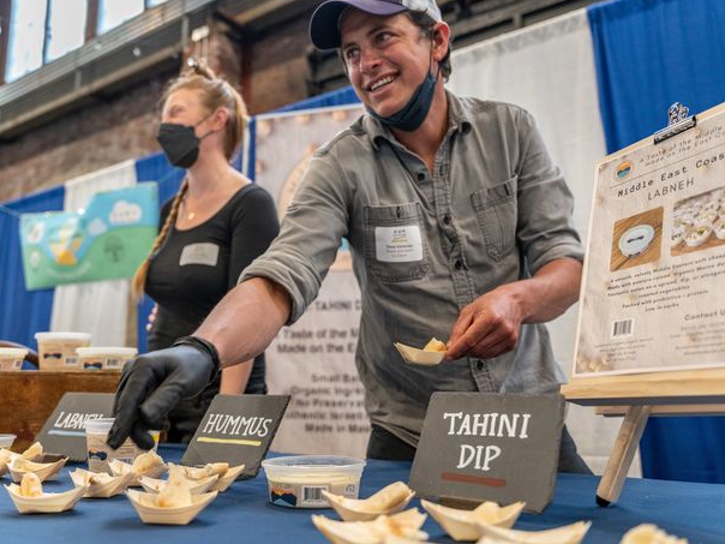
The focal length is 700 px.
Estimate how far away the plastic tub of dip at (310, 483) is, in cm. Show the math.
Endpoints: (262, 466), (364, 466)
Physical size ~ 12.3 cm
Size in the image = 364 - 262 = 102 px
Distance = focal length * physical size / size in the image = 700 * 12.3 / 102 = 84.4 cm
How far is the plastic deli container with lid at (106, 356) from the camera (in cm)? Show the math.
Endpoints: (76, 353), (137, 353)
Physical size ~ 14.5 cm
Size in the image = 137 - 76 = 61 px
Distance = focal length * physical size / size in the image = 700 * 14.5 / 61 = 166.4 cm
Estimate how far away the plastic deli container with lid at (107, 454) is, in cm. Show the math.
Endpoints: (86, 450), (141, 450)
Physical size ~ 8.7 cm
Size in the image = 141 - 86 = 55 px
Distance = focal length * physical size / size in the image = 700 * 8.7 / 55 = 110.7 cm
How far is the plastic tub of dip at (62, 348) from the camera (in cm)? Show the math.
Endpoints: (35, 340), (90, 340)
Physical size ~ 13.6 cm
Size in the image = 90 - 35 = 55 px
Distance = focal length * physical size / size in the image = 700 * 13.6 / 55 = 173.1 cm
